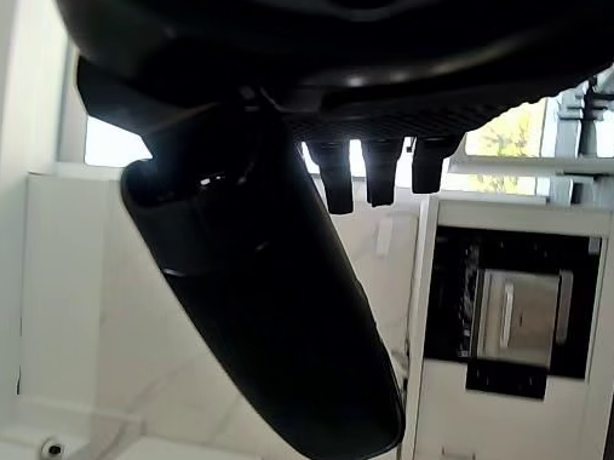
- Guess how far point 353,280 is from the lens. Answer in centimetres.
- It's roughly 8.4 cm from the lens.
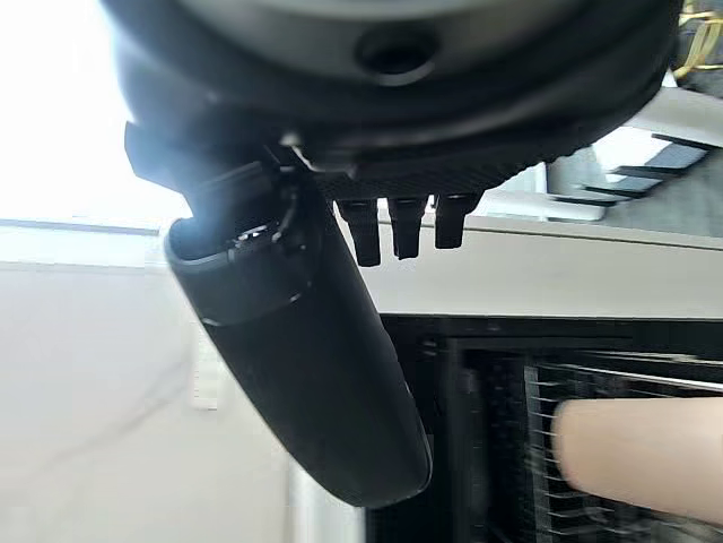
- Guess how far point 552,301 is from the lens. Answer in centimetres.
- It's roughly 37.0 cm from the lens.
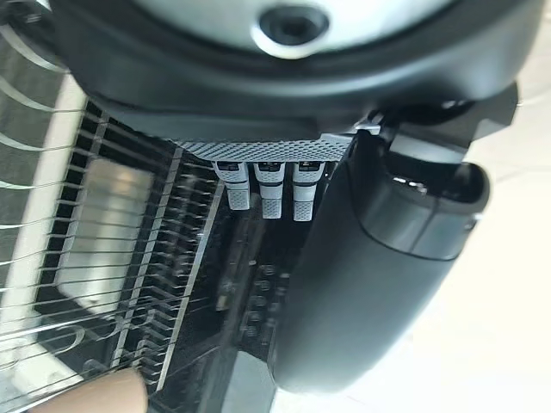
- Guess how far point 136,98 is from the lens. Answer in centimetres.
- It's roughly 5.0 cm from the lens.
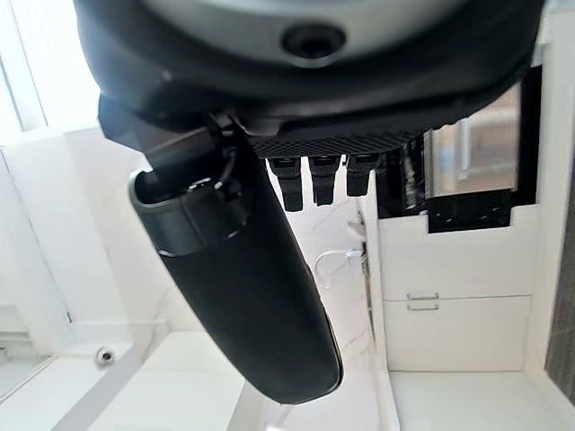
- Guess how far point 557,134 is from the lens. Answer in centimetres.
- It's roughly 97.0 cm from the lens.
